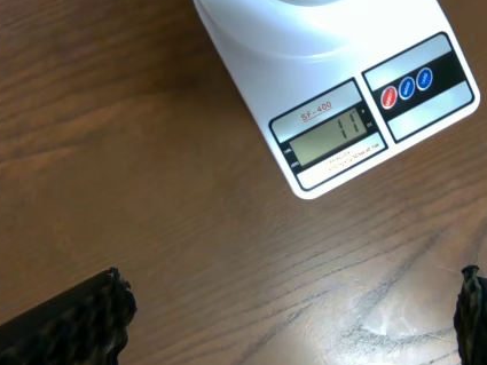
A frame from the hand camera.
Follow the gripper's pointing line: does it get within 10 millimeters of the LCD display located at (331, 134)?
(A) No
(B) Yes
(A) No
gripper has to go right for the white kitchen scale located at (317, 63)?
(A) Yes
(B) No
(A) Yes
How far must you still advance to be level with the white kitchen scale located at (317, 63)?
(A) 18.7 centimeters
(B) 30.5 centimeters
(A) 18.7 centimeters
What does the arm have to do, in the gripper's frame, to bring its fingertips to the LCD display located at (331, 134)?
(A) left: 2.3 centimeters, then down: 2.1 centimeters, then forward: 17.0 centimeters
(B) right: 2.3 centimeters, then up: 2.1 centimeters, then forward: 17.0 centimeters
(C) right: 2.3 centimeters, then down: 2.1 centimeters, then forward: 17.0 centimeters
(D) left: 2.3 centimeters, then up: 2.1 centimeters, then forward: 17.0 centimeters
(C) right: 2.3 centimeters, then down: 2.1 centimeters, then forward: 17.0 centimeters
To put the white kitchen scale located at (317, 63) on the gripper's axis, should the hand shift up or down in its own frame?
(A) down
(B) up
(B) up
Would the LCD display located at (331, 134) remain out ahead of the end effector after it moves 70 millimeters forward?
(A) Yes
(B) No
(A) Yes
